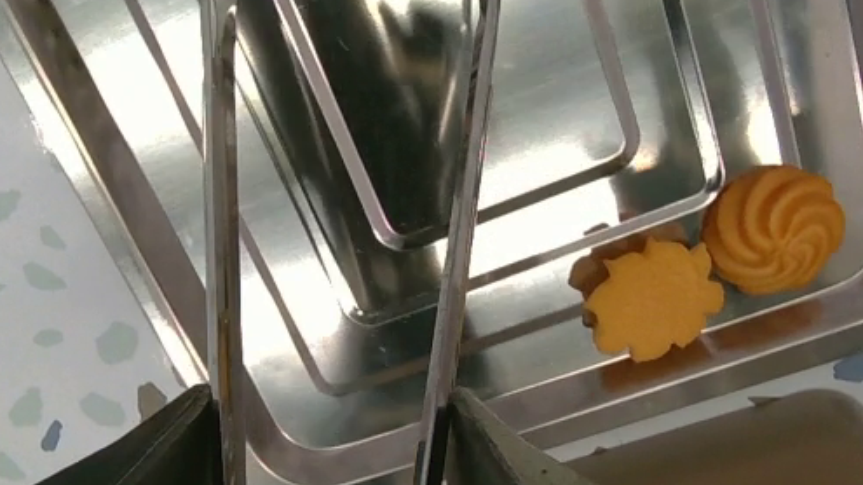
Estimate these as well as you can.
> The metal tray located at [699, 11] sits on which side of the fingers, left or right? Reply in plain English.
Hmm, right.
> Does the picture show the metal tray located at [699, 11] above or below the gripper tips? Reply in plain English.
The metal tray located at [699, 11] appears above the gripper tips in the picture.
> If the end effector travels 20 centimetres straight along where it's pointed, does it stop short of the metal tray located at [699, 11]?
No
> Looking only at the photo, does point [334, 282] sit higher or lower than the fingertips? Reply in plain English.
In the photo, point [334, 282] appears higher than the fingertips.
